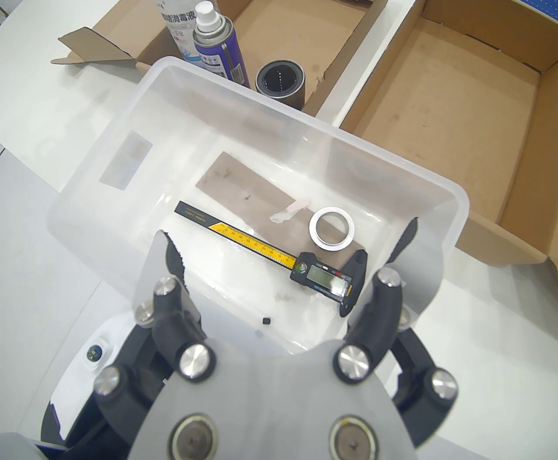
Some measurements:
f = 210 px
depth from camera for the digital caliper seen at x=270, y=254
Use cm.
The camera is 23.3 centimetres from the digital caliper seen at x=270, y=254.

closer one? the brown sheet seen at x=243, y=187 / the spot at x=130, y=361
The spot at x=130, y=361 sits closer.

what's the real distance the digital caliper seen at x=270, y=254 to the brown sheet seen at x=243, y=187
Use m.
Best guess: 0.090 metres.

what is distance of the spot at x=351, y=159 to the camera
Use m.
That's 0.176 metres.

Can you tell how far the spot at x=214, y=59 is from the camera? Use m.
Close to 0.209 metres.

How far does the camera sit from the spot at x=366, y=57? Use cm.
Maybe 28.8 centimetres.

